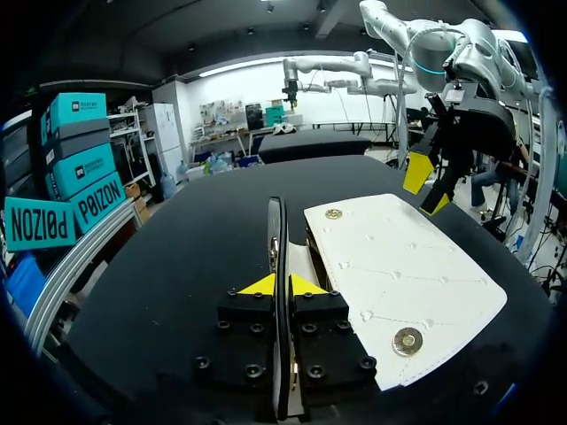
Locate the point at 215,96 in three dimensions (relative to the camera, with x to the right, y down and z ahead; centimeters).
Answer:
(-185.8, -313.1, 423.7)

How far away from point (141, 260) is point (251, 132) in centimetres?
452.5

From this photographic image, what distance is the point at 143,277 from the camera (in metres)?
0.21

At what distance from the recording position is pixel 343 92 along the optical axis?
12.203 ft

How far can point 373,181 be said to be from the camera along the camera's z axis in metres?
0.41

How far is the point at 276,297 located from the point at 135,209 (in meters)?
0.95

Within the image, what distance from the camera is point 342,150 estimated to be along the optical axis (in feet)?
3.43

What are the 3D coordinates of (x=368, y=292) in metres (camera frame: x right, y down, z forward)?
(0.052, 0.050, 0.099)

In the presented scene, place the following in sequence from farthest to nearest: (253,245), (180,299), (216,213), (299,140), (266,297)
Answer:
1. (299,140)
2. (216,213)
3. (253,245)
4. (180,299)
5. (266,297)

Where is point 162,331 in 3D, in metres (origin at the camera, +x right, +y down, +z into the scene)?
(-0.124, 0.125, 0.133)

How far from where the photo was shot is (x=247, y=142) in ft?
14.41

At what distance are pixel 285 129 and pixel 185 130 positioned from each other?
11.800ft

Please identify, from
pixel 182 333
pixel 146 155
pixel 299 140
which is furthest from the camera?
pixel 146 155

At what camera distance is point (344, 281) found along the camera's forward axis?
0.11 metres

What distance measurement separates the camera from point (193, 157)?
424.9 centimetres

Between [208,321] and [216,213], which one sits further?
[216,213]

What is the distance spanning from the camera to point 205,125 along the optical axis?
4.48 metres

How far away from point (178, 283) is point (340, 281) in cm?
19.6

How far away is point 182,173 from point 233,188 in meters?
4.06

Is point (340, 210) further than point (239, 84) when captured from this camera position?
No

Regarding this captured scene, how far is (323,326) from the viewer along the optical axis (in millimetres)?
70

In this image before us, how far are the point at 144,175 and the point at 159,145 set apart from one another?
0.82m

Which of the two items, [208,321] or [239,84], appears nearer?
[208,321]
